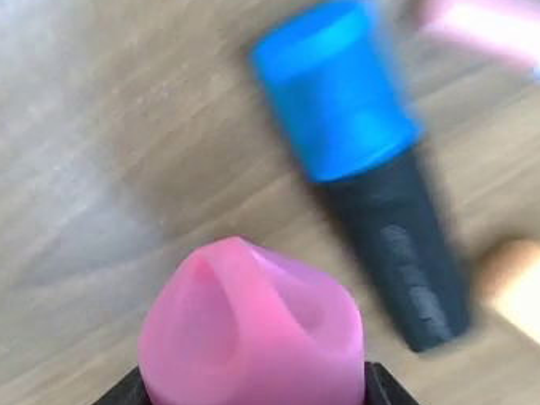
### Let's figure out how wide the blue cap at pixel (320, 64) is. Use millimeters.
25 millimeters

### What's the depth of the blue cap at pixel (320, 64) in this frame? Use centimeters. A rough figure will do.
12 centimeters

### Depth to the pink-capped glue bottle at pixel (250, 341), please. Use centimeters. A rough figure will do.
11 centimeters

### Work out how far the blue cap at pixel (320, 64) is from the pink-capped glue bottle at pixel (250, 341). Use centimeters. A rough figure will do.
6 centimeters

